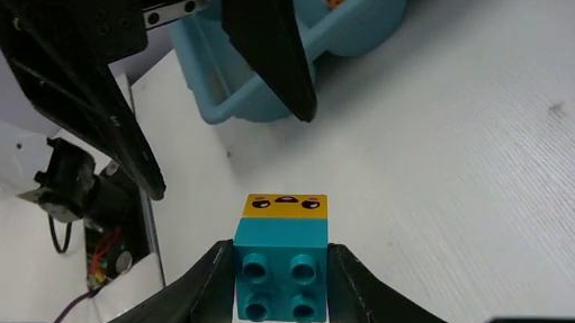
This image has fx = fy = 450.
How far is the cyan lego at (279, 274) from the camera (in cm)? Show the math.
True size ≈ 3.4 cm
Opposite edges: (279, 319), (281, 218)
Apparent size = sqrt((281 - 279)^2 + (319 - 218)^2) = 101 px
Depth = focal length * true size / apparent size = 450 * 3.4 / 101 = 15.1 cm
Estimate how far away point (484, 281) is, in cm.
34.4
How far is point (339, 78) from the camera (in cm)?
51.0
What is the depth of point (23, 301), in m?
0.69
